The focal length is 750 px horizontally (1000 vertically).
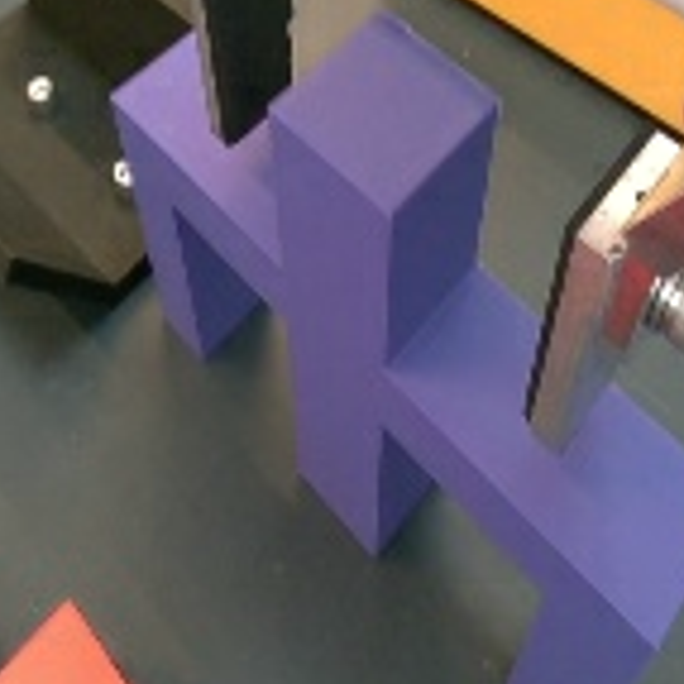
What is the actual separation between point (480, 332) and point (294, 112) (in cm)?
5.1

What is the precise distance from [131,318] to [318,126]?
0.422 feet

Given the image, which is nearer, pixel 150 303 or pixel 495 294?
pixel 495 294

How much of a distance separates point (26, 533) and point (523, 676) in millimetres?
137

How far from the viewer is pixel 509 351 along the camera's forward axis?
152 mm

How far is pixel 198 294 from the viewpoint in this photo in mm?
217

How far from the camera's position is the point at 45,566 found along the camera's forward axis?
0.666ft

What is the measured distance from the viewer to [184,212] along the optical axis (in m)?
0.190

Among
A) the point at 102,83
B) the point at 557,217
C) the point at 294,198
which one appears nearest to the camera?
the point at 294,198

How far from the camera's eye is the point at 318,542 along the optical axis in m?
0.206

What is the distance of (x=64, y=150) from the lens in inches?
10.68

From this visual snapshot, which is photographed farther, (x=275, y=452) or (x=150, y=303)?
(x=150, y=303)

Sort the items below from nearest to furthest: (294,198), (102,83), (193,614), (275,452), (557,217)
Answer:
(294,198) < (193,614) < (275,452) < (557,217) < (102,83)

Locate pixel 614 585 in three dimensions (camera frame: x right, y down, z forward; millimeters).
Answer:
(48, 32, 128)

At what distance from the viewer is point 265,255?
166 mm

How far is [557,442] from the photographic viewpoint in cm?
13.9

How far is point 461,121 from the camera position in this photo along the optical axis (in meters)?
0.134

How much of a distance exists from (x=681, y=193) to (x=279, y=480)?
13.9 centimetres

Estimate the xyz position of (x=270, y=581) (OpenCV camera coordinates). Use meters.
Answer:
(-0.019, 0.049, 0.200)

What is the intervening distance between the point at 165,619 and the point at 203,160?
0.295 ft

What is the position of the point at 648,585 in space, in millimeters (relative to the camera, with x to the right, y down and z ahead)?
(54, 32, 128)

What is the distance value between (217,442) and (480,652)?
0.288 ft
